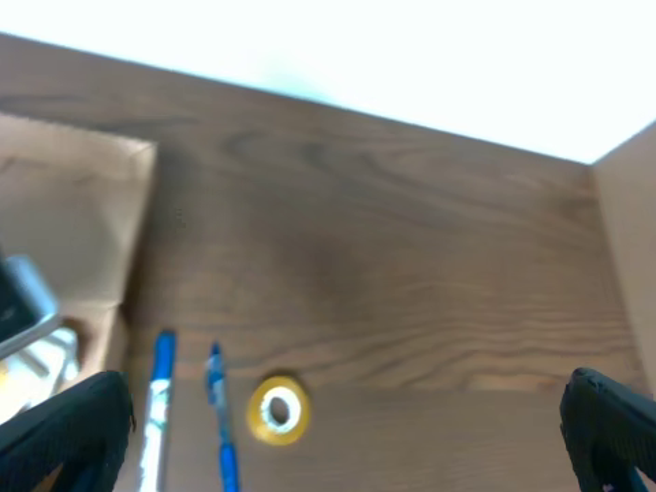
For this image, determine the depth of the box at 33,205. Answer in inches.
=> 16.6
Now find how far the surface at 375,257 is from the box at 33,205. Answer in inches.
=> 13.6
Find the distance between the surface at 175,284 and the camera. Answer in inches.
=> 17.0
is the tape roll at 279,409 behind the surface at 375,257 depth-wise
True or false?
=> False.
Depth to the surface at 503,25, please. Answer in inches.
=> 18.5
Could you estimate how far the surface at 256,224 is from the camera in inches?
=> 18.9
Estimate how far from the lens the surface at 431,291 is. Answer in inches.
=> 20.1
